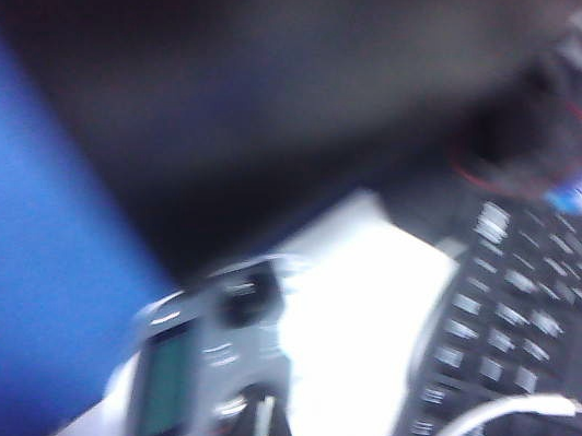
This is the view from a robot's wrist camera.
fingertips to the black keyboard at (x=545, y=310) under 9.9cm?
A) No
B) Yes
A
